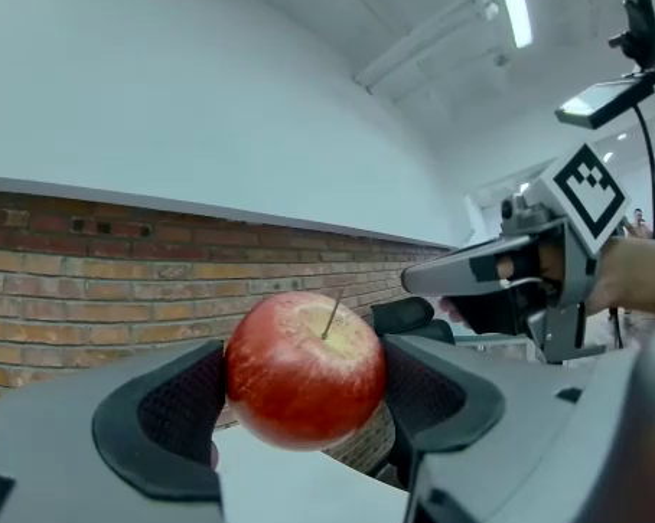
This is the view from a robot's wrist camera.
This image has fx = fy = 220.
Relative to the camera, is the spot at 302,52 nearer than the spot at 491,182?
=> Yep
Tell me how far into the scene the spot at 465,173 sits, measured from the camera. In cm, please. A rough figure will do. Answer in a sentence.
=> The distance from the camera to the spot at 465,173 comes out to 270 centimetres.
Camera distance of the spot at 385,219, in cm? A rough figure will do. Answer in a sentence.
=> As far as I can tell, the spot at 385,219 is 119 centimetres from the camera.
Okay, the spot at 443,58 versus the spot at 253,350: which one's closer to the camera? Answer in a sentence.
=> Between the spot at 443,58 and the spot at 253,350, the lens is nearest to the spot at 253,350.
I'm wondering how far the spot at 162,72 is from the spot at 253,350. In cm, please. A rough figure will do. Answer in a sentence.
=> As the crow flies, the spot at 253,350 to the spot at 162,72 is 84 centimetres.
